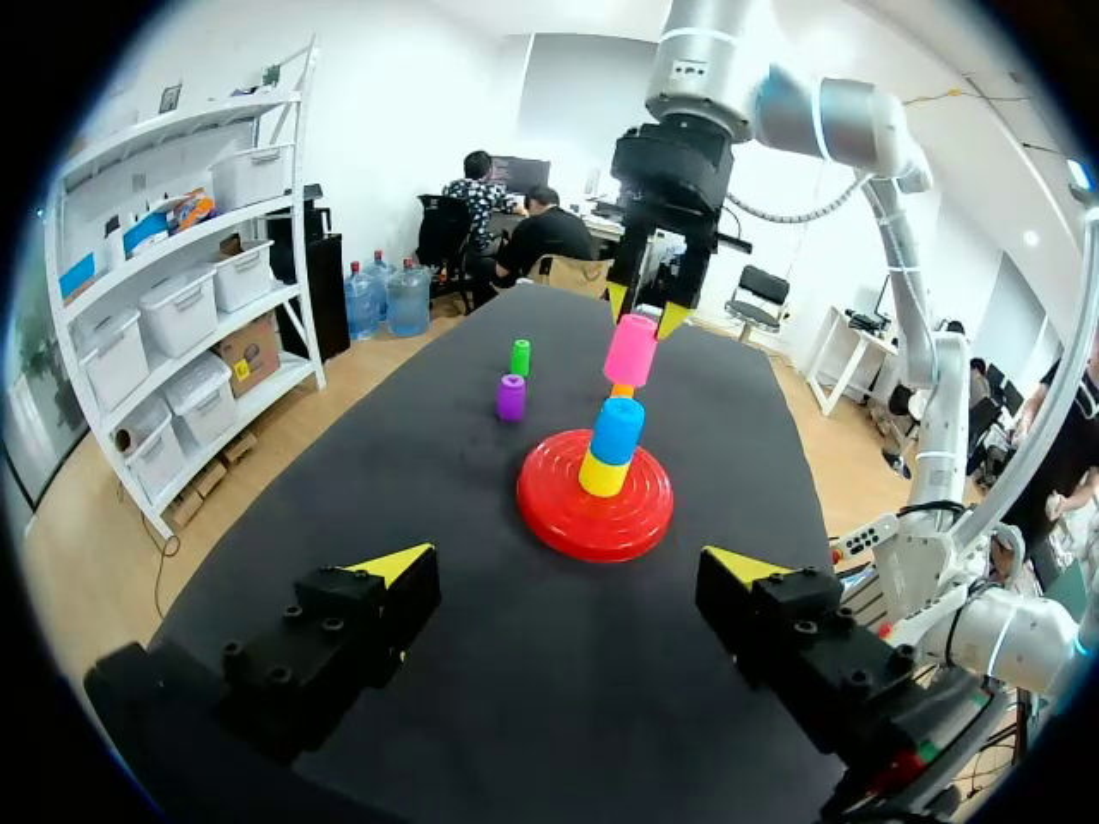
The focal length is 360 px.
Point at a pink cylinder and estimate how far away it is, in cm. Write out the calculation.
Pixel: (629, 347)
Opposite edges: (609, 345), (653, 356)
Apparent span = √((653 − 609)² + (356 − 345)²) = 45 px
Physical span ≈ 3.8 cm
Distance from the camera = focal length × physical span ÷ apparent span = 360 × 3.8 ÷ 45 = 30.4 cm
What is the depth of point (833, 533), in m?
1.193
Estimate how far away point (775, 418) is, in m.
0.623
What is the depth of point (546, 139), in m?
2.479
